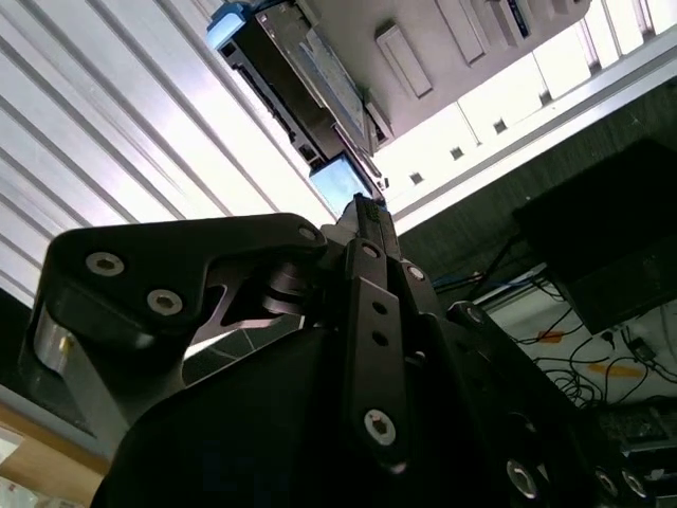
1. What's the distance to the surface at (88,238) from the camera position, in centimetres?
Estimated at 7.7 centimetres.
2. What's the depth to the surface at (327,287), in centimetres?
Estimated at 11.4 centimetres.
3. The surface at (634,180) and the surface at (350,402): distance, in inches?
It comes to 51.4 inches.
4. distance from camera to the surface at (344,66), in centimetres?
That's 31.0 centimetres.
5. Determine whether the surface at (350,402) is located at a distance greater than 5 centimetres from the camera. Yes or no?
yes
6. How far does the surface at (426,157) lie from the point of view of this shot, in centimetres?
Roughly 36.0 centimetres.
